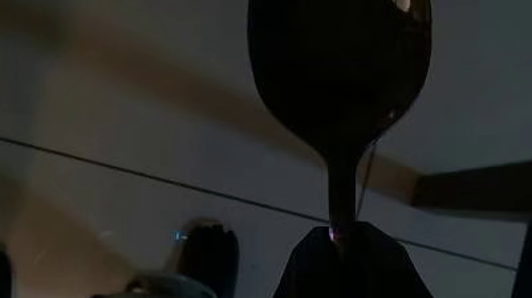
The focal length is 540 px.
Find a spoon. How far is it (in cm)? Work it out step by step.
Position in the image: (341, 3)
Opposite edges: (250, 52), (430, 52)
Size in pixels = 430 - 250 = 180 px
True size: about 3.8 cm
Depth = focal length * true size / size in pixels = 540 * 3.8 / 180 = 11.4 cm
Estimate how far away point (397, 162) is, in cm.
66.8
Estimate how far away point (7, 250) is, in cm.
63.6
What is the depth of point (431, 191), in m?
0.63
